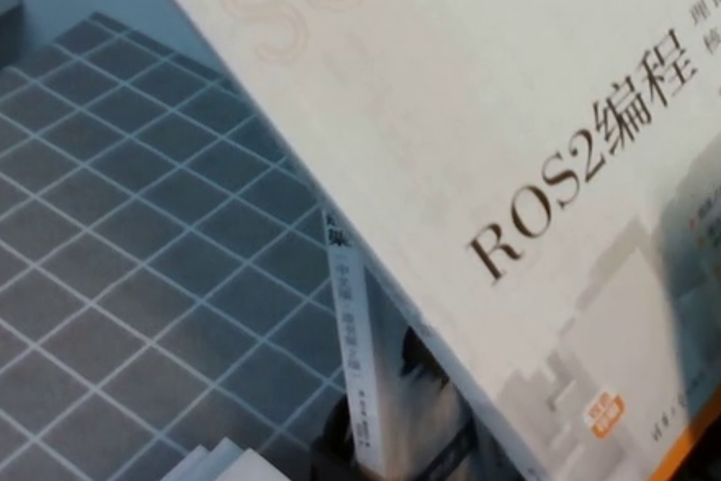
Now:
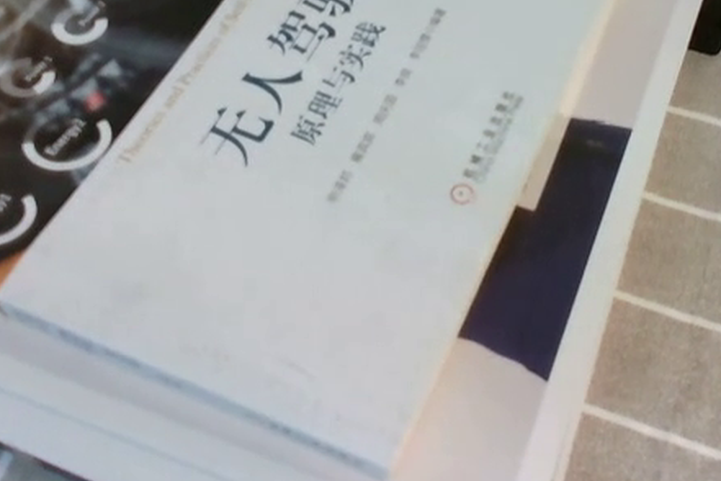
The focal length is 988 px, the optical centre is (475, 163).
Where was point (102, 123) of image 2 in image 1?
out of view
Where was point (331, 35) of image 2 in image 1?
out of view
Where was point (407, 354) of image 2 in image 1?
out of view
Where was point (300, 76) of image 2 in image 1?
out of view
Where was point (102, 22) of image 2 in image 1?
out of view
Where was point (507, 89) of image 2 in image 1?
out of view
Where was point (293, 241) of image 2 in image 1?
out of view
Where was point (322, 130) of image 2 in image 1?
out of view
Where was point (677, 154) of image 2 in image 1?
out of view
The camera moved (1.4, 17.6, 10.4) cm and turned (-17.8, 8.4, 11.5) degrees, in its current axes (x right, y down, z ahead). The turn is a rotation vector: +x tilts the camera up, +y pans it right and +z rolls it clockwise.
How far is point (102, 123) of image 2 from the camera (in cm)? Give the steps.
Match in image 1: out of view, so can't triangulate
Depth ≈ 27.1 cm
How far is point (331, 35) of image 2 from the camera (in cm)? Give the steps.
Match in image 1: out of view, so can't triangulate
Depth ≈ 29.5 cm
